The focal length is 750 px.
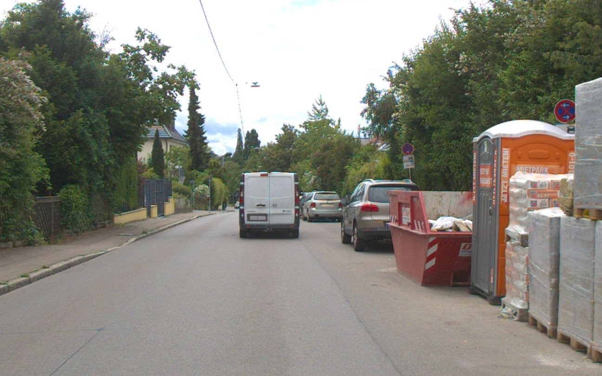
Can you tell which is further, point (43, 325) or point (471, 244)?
point (471, 244)

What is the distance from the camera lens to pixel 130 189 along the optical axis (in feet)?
108

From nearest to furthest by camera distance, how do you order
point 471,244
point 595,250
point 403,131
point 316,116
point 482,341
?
point 595,250 < point 482,341 < point 471,244 < point 403,131 < point 316,116

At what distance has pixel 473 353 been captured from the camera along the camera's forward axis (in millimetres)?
6910

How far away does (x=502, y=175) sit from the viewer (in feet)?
32.5

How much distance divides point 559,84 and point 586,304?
353 inches

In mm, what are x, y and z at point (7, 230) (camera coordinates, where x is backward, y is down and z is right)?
(-16789, 923, -6625)

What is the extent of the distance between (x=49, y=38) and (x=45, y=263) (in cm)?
1105

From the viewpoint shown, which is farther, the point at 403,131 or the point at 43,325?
the point at 403,131

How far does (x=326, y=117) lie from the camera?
3011 inches

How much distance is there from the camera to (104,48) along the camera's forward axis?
25704mm

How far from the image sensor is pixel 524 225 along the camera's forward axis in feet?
29.6

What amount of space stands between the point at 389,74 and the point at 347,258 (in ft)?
63.9

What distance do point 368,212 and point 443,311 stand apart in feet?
27.3

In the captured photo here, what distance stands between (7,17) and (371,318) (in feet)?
63.7

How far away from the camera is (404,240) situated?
1310 cm

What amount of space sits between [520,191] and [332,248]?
10.0m

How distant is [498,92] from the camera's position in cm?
1850

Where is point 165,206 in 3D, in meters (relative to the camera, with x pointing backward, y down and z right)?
(-45.41, 1.07, -8.26)

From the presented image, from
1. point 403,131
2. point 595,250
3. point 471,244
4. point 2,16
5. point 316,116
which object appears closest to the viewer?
point 595,250

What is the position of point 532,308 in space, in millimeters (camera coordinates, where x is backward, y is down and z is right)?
(-8786, 1333, 2685)

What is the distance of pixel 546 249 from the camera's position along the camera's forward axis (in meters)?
8.12
